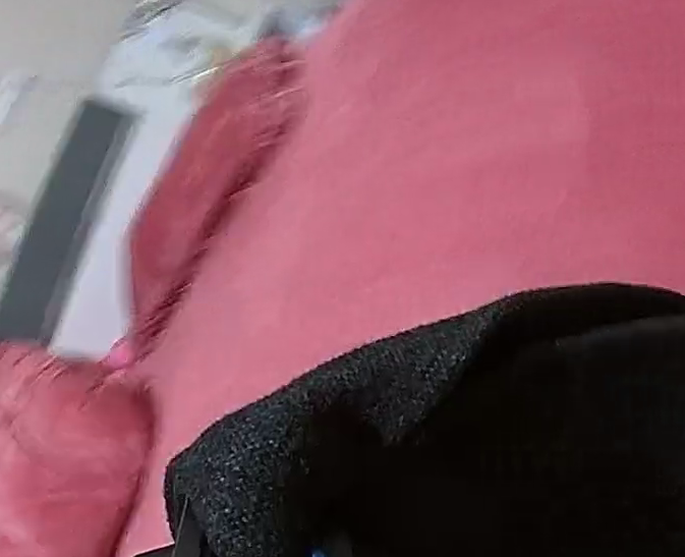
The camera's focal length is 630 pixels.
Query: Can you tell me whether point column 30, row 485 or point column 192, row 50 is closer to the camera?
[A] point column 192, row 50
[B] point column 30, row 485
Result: [B] point column 30, row 485
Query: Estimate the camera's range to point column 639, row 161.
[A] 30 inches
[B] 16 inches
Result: [B] 16 inches
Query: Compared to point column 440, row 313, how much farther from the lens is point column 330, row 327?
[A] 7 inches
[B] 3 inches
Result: [A] 7 inches
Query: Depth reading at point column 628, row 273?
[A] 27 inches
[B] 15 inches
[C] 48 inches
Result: [B] 15 inches
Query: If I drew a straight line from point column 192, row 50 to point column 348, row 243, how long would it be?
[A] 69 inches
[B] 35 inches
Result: [A] 69 inches
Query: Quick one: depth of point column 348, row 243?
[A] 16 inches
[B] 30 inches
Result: [B] 30 inches
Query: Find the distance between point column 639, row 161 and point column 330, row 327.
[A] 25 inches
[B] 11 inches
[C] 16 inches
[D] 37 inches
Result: [C] 16 inches
